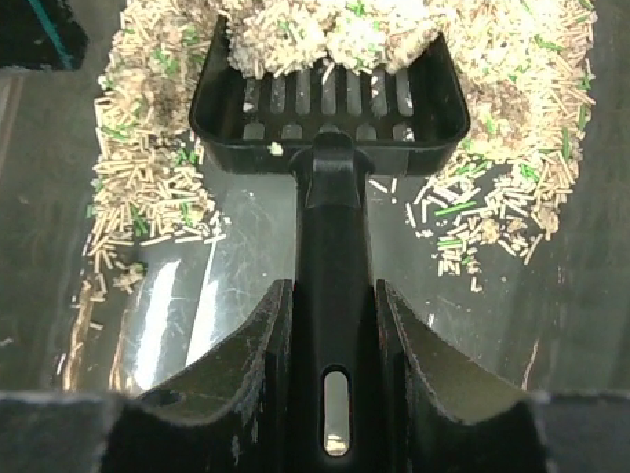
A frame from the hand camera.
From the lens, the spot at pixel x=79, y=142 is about 25 cm away.
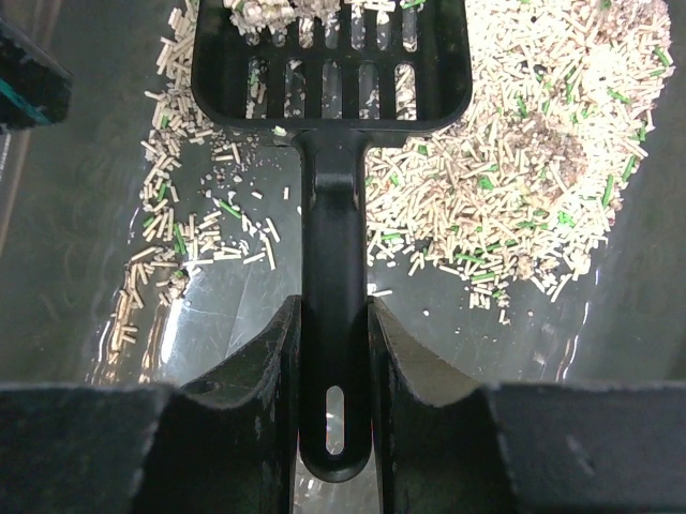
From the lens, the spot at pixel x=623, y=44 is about 19 cm away.
